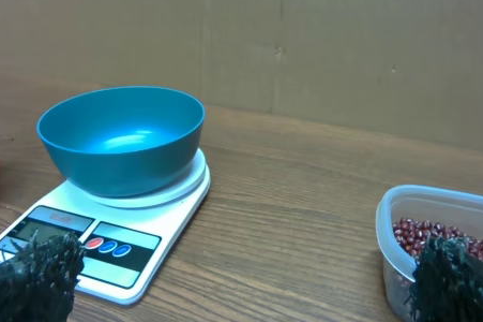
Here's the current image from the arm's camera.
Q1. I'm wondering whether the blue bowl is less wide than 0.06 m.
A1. No.

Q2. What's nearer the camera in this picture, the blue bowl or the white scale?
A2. The white scale.

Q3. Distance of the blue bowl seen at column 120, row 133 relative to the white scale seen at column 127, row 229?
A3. 0.153 m.

